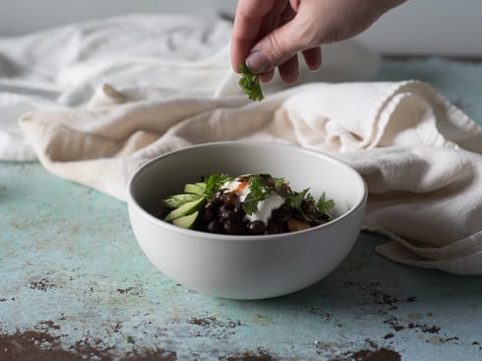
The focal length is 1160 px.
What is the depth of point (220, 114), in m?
0.950
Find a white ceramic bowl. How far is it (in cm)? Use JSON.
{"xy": [246, 250], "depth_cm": 69.5}
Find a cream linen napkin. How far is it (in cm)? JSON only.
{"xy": [334, 121], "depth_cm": 91.2}
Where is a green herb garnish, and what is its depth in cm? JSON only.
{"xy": [251, 85], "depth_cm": 82.7}
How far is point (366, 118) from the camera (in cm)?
89.0
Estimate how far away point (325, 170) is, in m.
0.816
